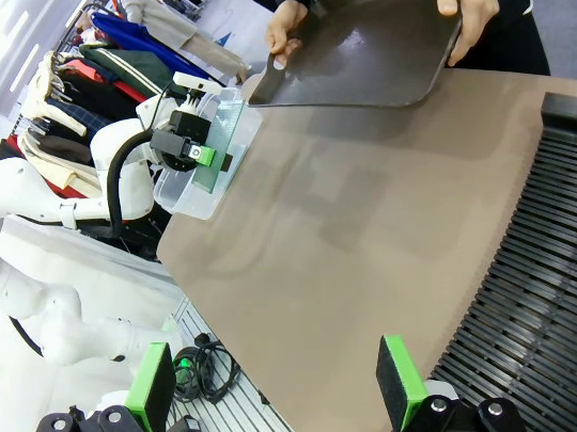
Which is nearer in depth, the surface at <395, 174> or the surface at <255, 221>?
The surface at <395, 174>

Would you say the surface at <349, 414> sits under 200 millimetres away from the camera? (yes/no)
No

quick check: the surface at <437, 290> or the surface at <268, 383> closer to cam?
The surface at <437, 290>

What's the range from the camera to the surface at <418, 116>?
570 millimetres

i need the depth for the surface at <384, 29>
494 millimetres

Distance from the surface at <418, 116> to the surface at <268, 383>?
477 millimetres

